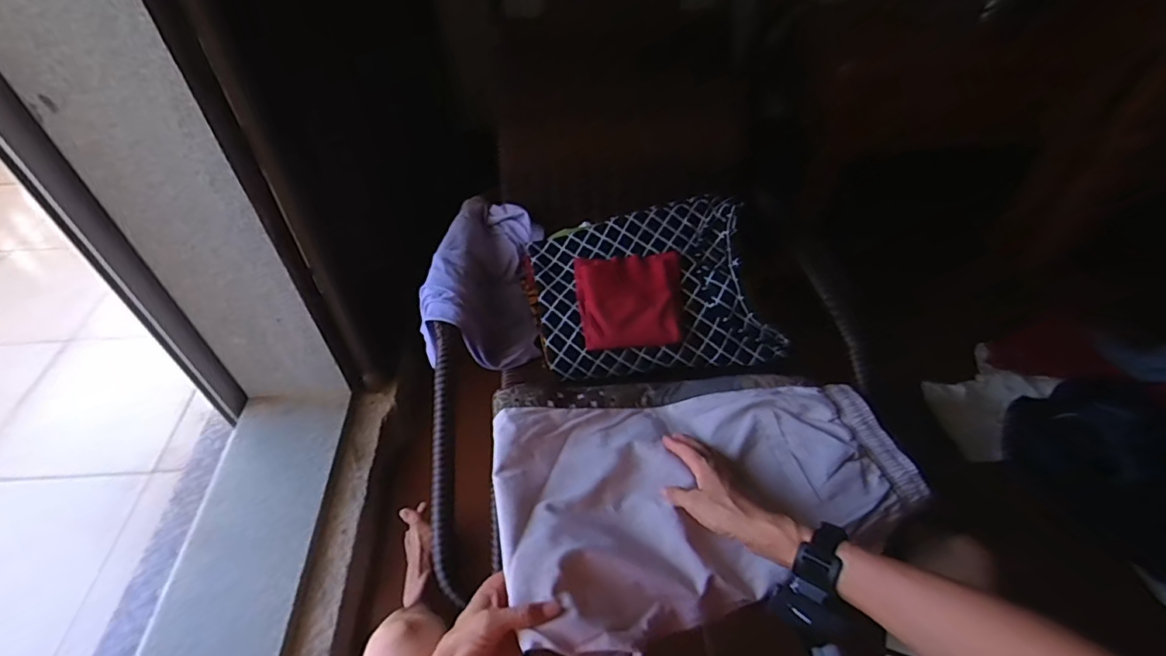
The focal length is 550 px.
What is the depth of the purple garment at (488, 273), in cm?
89.2
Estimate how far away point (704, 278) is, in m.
0.786
